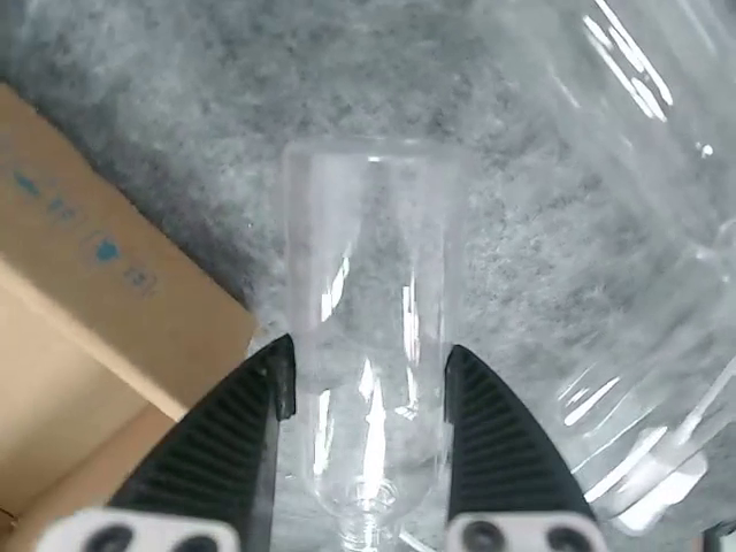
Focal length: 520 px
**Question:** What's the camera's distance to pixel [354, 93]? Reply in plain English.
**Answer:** Looking through the camera, pixel [354, 93] is about 0.150 meters away.

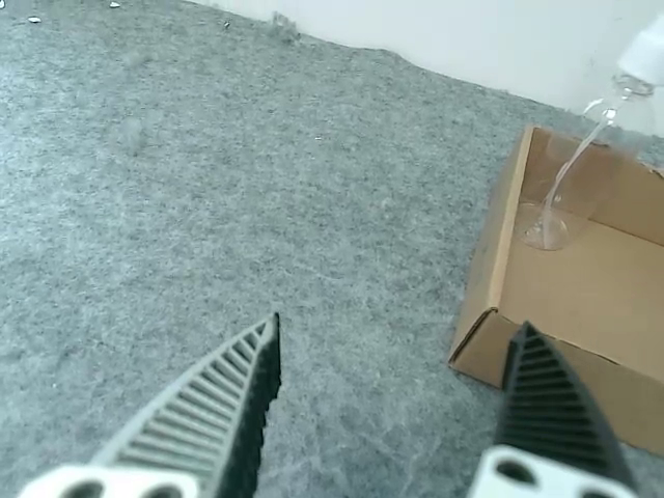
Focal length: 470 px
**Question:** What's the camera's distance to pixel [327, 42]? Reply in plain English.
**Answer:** Looking through the camera, pixel [327, 42] is about 0.534 meters away.

